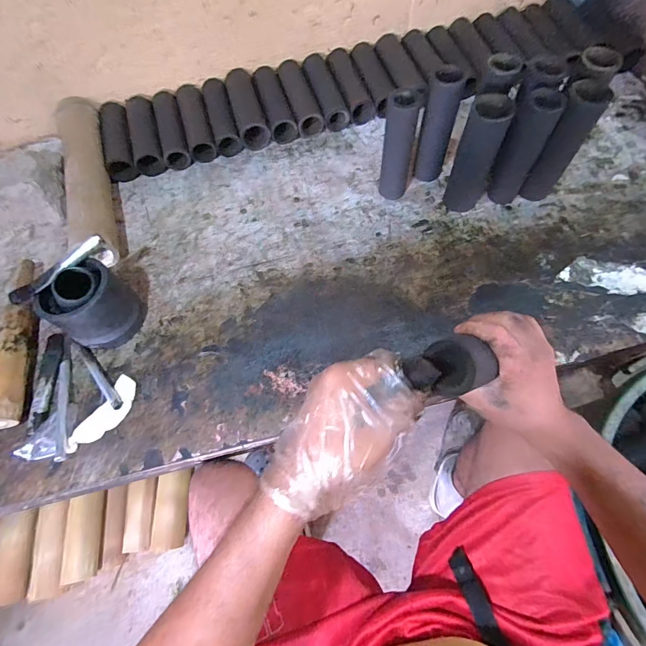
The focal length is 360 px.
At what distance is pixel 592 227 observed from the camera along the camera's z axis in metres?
0.60

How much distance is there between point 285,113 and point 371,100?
172 mm

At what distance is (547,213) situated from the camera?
61.8 cm

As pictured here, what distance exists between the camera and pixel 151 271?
622 mm

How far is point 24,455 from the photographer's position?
0.47 metres

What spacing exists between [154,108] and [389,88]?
477mm

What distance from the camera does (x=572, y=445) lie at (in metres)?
0.33

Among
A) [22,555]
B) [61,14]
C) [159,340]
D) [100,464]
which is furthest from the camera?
[22,555]

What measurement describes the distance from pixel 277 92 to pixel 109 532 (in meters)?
1.07

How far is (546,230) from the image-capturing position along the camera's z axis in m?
0.60

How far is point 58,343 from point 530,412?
0.65 m

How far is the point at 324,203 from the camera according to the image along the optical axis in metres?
0.67

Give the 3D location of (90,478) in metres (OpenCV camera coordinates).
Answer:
(-0.310, 0.207, 0.475)

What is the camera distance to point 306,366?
527 millimetres

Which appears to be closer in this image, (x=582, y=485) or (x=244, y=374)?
(x=582, y=485)

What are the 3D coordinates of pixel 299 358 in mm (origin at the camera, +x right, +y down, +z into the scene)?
(-36, 53, 533)

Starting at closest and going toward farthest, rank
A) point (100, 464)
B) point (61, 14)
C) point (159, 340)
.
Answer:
point (100, 464) → point (159, 340) → point (61, 14)

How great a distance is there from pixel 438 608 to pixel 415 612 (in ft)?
0.09

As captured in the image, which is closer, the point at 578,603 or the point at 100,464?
the point at 578,603

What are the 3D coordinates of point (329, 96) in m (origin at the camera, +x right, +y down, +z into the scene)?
(0.012, -0.452, 0.714)

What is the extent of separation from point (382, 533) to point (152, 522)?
0.57 meters

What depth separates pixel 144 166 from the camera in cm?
69.6

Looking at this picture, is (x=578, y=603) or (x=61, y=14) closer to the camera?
(x=578, y=603)
